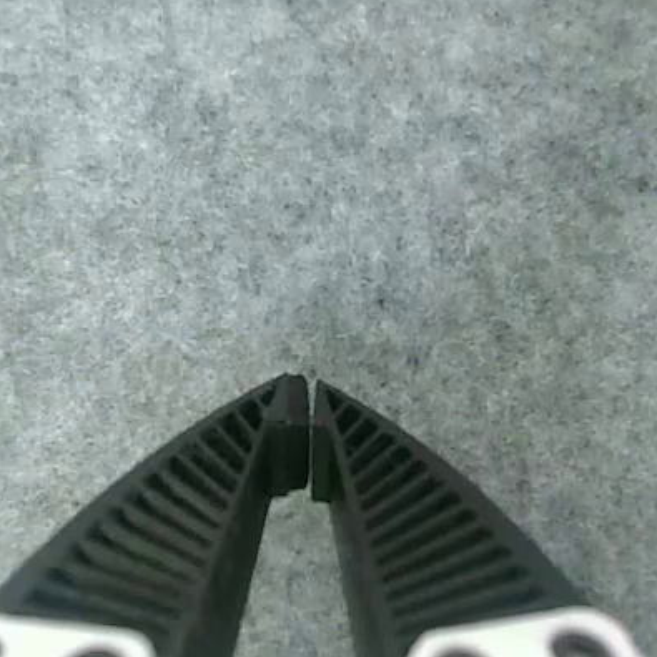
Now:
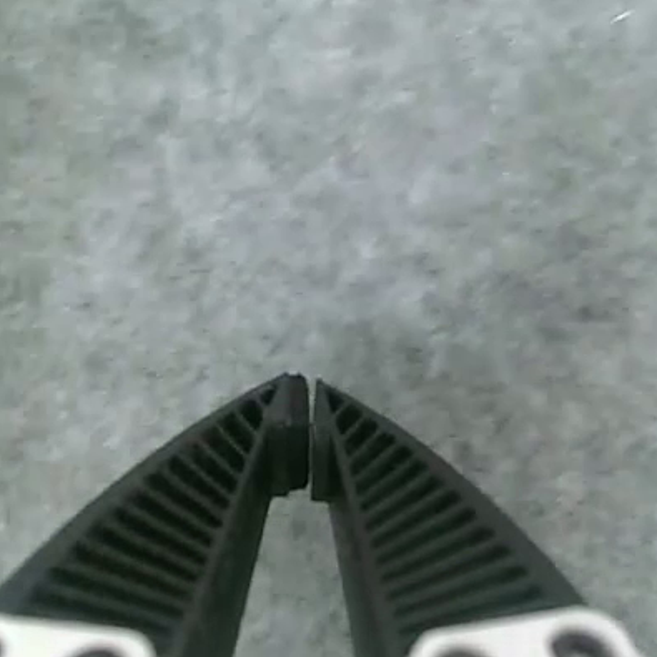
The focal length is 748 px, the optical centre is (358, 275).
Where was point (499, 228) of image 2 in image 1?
[550, 87]
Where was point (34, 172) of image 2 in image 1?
[24, 15]
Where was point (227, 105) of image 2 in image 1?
out of view
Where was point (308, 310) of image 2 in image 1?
[333, 177]
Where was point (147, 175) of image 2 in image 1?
[151, 20]
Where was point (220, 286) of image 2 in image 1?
[236, 149]
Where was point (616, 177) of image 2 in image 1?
out of view
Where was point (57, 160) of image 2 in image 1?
[50, 1]
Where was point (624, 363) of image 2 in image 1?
out of view
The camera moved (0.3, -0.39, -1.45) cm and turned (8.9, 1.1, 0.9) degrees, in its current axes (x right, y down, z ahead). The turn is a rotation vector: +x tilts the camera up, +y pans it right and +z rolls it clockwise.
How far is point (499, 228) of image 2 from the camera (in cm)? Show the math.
Same point in image 1: (550, 87)
Lens distortion: small
Without the rotation = (550, 87) rotated by (-8.9, -1.1, -0.9) degrees = (528, 205)
Disparity in x = 528 - 499 = 29 px
Pixels from centre = 528 - 358 = 170 px
Depth = (focal length · move right - pixels from centre · move ahead) / disparity = (748 · 0.3 - 170 · (-1.45)) / 29 = (224.4 - (-246.5)) / 29 = 470.9 / 29 = 16.2 cm
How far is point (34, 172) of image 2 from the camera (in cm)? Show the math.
Same point in image 1: (24, 15)
Lens distortion: small
Without the rotation = (24, 15) rotated by (-8.9, -1.1, -0.9) degrees = (17, 143)
Disparity in y = 143 - 172 = -29 px
Pixels from centre = 143 - 275 = -132 px
Depth = (focal length · move down - pixels from centre · move ahead) / disparity = (748 · (-0.39) - (-132) · (-1.45)) / (-29) = (-291.72 - 191.4) / (-29) = -483.12 / (-29) = 16.7 cm
